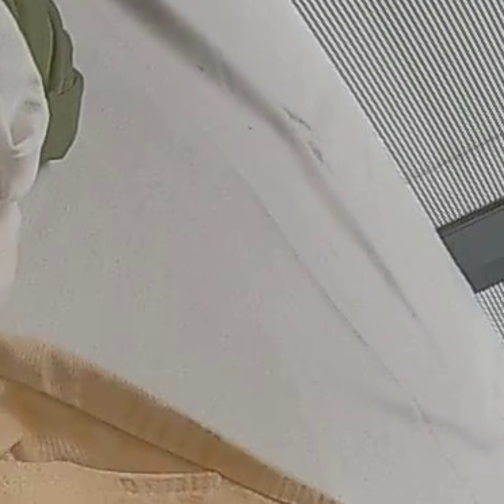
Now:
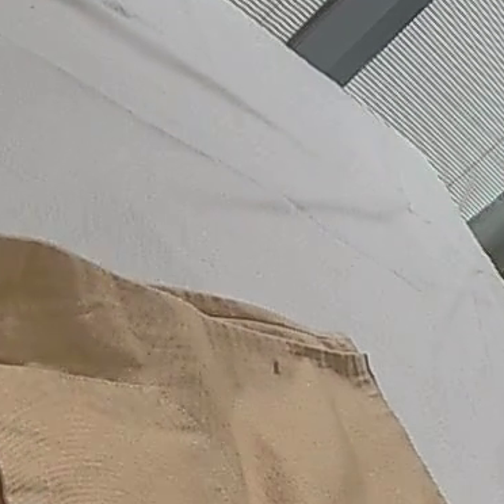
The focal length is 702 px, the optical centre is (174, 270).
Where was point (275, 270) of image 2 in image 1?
[389, 482]
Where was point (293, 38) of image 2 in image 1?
[442, 232]
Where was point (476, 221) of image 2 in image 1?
out of view
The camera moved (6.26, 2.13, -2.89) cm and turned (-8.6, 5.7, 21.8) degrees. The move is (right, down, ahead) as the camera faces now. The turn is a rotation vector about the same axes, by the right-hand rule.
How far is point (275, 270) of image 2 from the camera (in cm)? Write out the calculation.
Match in image 1: (389, 482)
Lens distortion: too large to triangulate
Depth ≈ 55.6 cm
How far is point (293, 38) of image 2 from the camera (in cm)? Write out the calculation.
Match in image 1: (442, 232)
Lens distortion: too large to triangulate
Depth ≈ 148.0 cm
